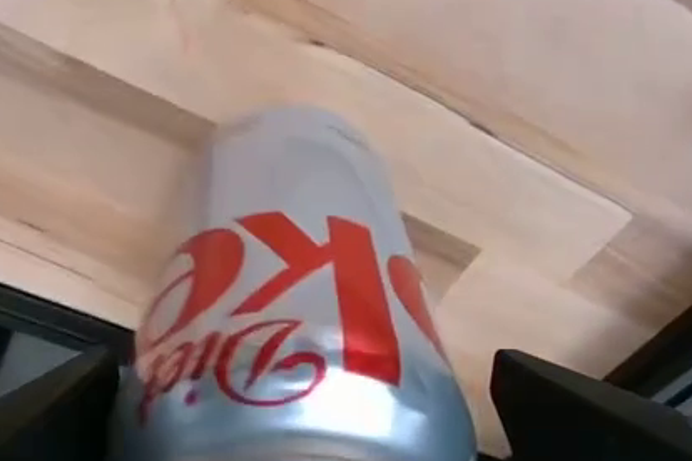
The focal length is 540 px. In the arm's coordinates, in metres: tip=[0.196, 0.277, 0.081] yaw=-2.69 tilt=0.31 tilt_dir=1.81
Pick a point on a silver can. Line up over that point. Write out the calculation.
Silver can: pixel (291, 391)
Where the gripper would land: (321, 368)
Error right in the picture ≈ -0.006 m
Error up in the picture ≈ 0.021 m (measured in the arm's xy plane; from this camera angle, the point appears below the landing spot)
Picture right, in the arm's axes = (cos(yaw), sin(yaw)) = (cos(-2.69), sin(-2.69)) = (-0.900, -0.436)
Picture up, in the arm's axes = (-sin(yaw), cos(yaw)) = (0.436, -0.900)
Move = error right × picture right + error up × picture up = -0.006 × (-0.900, -0.436) + 0.021 × (0.436, -0.900) = (0.015, -0.016) m
Target = tip + move = (0.196, 0.277) + (0.015, -0.016) = (0.211, 0.261) m
Length of the move = √(0.015² + (-0.016)²) = 0.022 m
Lined up already (within 0.02 m)? 0.022 ≥ 0.02, so no
